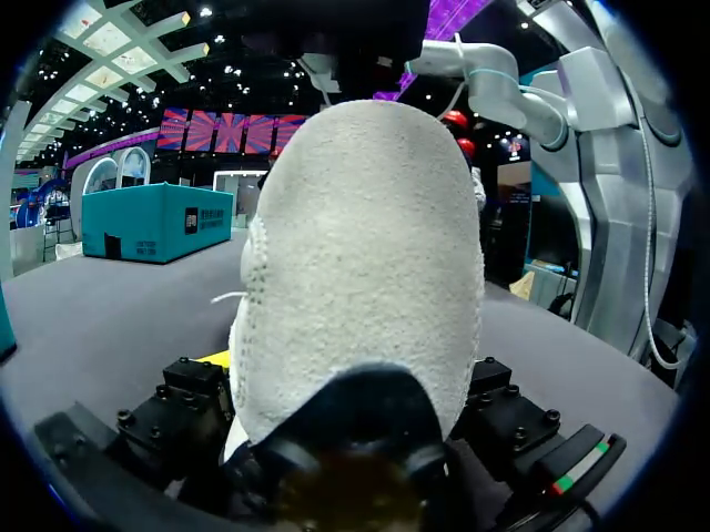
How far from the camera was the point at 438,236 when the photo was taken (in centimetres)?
5.5

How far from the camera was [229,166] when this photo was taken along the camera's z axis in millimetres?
4925

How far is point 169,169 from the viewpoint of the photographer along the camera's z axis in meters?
3.891

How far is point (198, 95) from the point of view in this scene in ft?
12.238

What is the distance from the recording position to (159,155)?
3.632 metres

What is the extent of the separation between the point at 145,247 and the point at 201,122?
235.80 inches

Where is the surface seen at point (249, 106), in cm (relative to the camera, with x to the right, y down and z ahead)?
(-248.3, -402.2, 458.8)

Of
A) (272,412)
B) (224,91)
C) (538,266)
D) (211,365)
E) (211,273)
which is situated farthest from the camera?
(224,91)

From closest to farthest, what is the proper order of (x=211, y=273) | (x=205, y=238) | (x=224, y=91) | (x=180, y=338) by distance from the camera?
(x=180, y=338), (x=211, y=273), (x=205, y=238), (x=224, y=91)

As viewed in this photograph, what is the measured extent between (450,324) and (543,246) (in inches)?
55.49

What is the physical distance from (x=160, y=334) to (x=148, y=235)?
278 mm

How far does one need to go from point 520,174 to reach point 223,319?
477.6cm

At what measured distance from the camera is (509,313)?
26.0cm

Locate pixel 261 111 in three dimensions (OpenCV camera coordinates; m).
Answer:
(-2.187, -3.933, 4.772)

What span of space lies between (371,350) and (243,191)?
651.4cm

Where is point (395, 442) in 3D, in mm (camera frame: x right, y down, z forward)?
(11, 40, 41)

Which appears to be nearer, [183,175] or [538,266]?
[538,266]

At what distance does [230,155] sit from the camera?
4.846 meters

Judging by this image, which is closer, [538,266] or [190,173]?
[538,266]

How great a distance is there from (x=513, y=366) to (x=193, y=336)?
25.8cm

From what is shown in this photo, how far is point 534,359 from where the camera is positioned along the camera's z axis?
14.7 centimetres

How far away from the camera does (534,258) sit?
1052 mm

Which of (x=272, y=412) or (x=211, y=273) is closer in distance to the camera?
(x=272, y=412)
